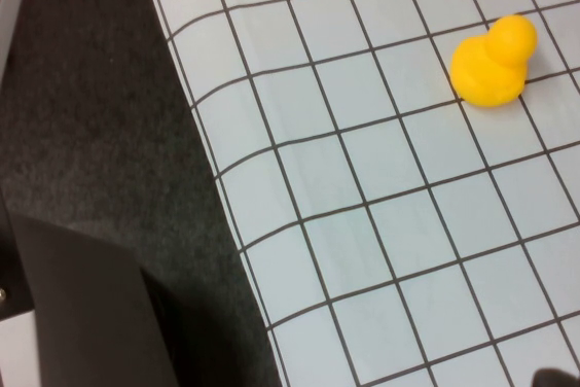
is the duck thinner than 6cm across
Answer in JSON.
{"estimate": true}

